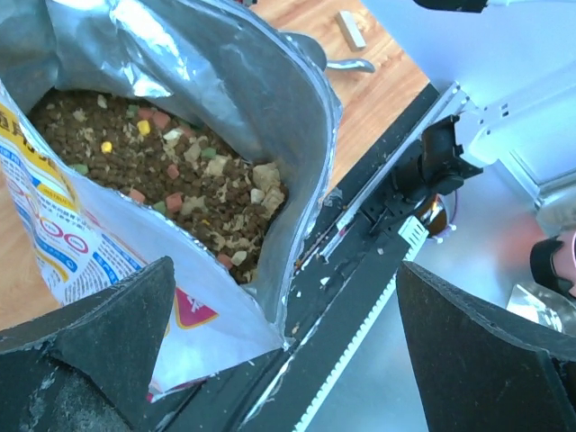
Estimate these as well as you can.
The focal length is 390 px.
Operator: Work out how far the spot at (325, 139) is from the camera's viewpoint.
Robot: Roughly 21.4 centimeters.
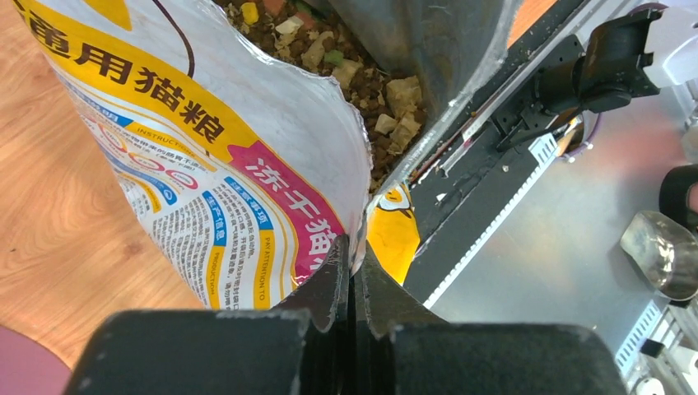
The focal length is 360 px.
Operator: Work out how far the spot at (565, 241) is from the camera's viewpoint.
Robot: Roughly 52.9 centimeters.
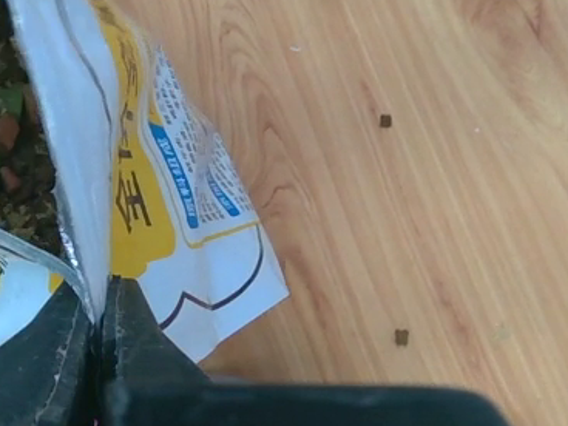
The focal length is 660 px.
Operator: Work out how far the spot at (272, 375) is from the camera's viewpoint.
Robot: Roughly 39.6 centimeters.
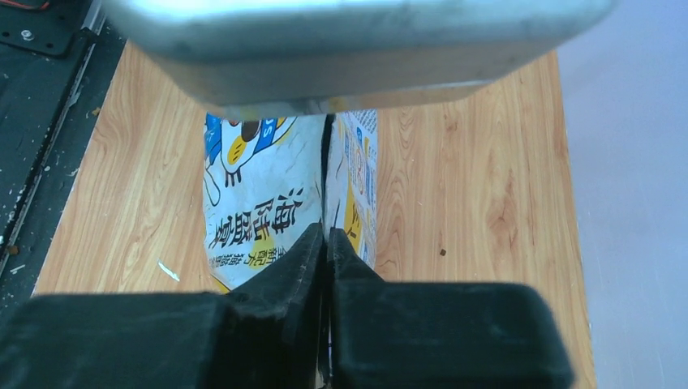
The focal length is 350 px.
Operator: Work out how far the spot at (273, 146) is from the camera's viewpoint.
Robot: Roughly 21.2 centimeters.
